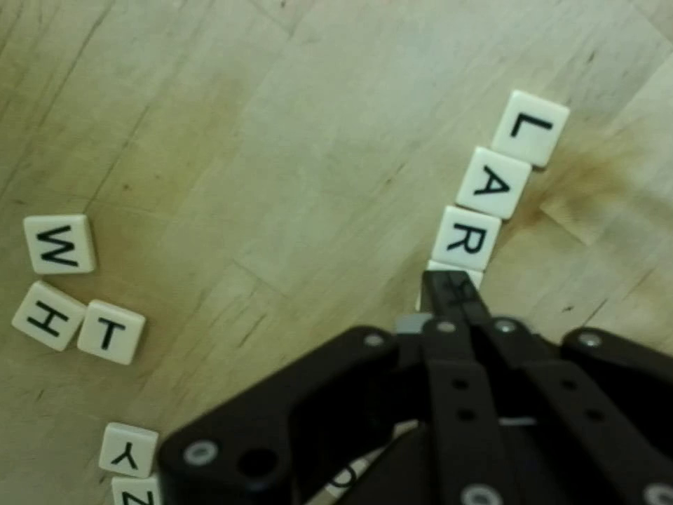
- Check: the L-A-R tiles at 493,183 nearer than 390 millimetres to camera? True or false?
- true
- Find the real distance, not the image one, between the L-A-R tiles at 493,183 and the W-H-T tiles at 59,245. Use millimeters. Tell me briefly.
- About 139 millimetres apart.
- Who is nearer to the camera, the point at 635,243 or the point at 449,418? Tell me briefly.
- The point at 449,418, I think.
